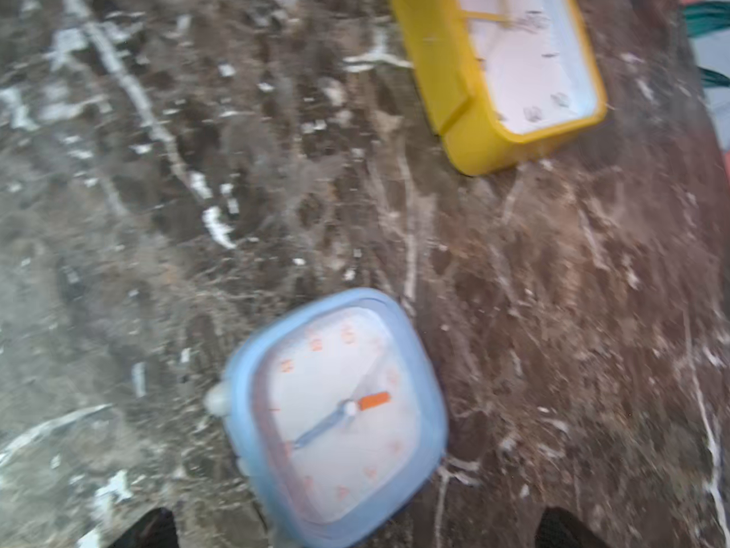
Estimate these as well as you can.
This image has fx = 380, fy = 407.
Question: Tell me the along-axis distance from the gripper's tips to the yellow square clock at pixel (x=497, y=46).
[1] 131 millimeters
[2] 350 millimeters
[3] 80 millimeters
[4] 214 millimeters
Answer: 4

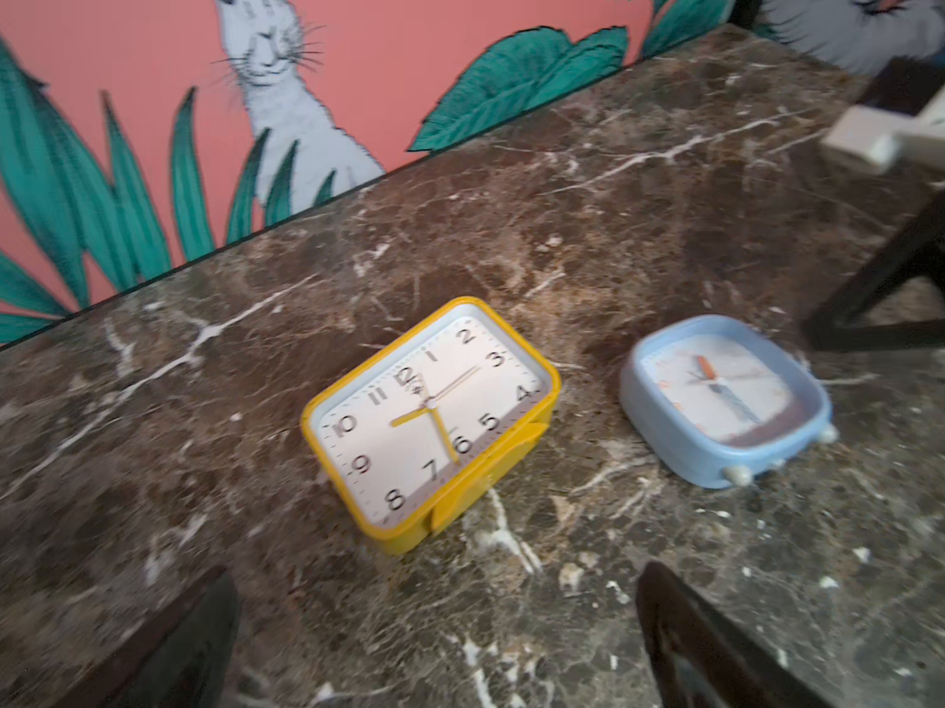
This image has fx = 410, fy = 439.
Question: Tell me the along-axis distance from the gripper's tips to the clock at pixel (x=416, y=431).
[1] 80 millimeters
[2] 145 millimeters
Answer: 2

